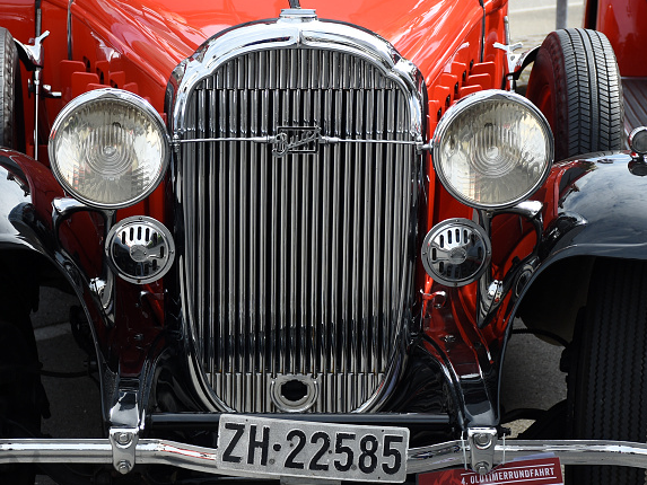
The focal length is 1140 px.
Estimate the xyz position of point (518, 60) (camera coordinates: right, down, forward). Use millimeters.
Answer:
(674, -630, 4005)

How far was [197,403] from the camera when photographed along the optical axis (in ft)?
8.92

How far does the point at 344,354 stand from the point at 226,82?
0.70m

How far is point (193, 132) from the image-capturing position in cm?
260

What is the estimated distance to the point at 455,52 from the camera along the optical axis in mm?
3212

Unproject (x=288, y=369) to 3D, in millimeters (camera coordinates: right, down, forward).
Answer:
(-83, 303, 2706)

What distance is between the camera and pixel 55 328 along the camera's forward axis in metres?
4.97

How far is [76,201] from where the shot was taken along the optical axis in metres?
2.62

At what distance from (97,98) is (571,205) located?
43.4 inches

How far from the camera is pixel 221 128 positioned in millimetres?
2593

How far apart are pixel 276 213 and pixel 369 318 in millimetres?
340

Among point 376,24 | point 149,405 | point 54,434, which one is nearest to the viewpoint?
point 149,405

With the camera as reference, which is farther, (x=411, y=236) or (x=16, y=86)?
(x=16, y=86)

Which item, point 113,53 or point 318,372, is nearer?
point 318,372

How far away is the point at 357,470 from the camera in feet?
7.91

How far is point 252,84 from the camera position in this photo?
2.59 metres

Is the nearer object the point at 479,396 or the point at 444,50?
the point at 479,396

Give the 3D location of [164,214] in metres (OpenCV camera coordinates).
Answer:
(-0.38, -0.07, 2.74)

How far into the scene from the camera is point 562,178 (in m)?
2.78

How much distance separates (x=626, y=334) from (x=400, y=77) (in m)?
0.78

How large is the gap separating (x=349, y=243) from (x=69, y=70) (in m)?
1.42

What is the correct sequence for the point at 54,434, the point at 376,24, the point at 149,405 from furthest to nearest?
the point at 54,434 > the point at 376,24 > the point at 149,405

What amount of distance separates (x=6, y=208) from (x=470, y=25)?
4.94 ft
